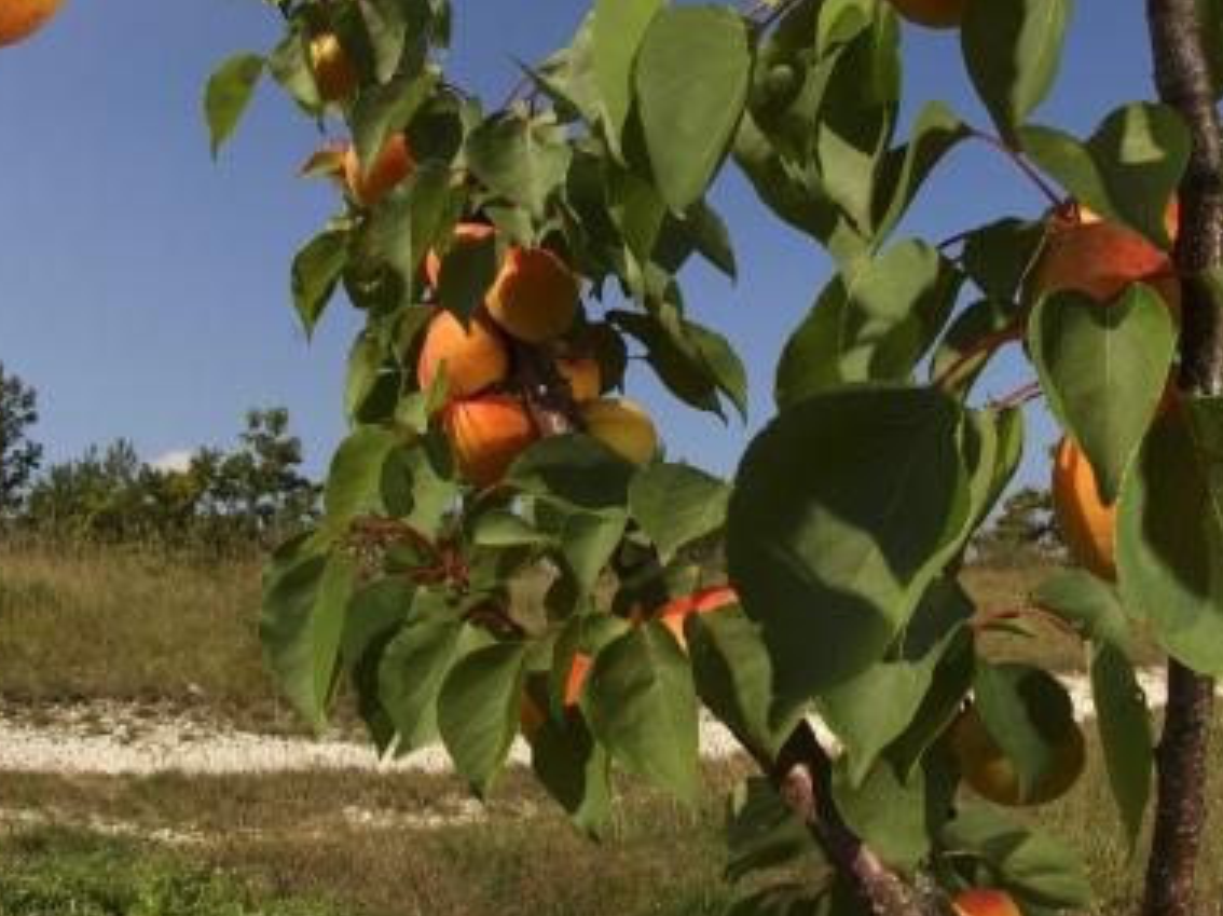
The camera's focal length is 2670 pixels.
which one closer to camera, the green leaf @ (842, 525) or the spot at (658, 691)?
=> The green leaf @ (842, 525).
i need the depth for the spot at (894, 335)
Round it.
=> 70 centimeters.
Tell me how far into the scene the spot at (1182, 82) sits, measured from the camera. Round it.
=> 68 centimeters.
how far is the green leaf @ (842, 525) from the spot at (1153, 477) in real life
Round it.
=> 8 centimeters.
distance camera the spot at (1153, 477)
Round it.
=> 62 centimeters.
need distance the spot at (894, 335) to the spot at (658, 691)
Round it.
=> 28 centimeters.
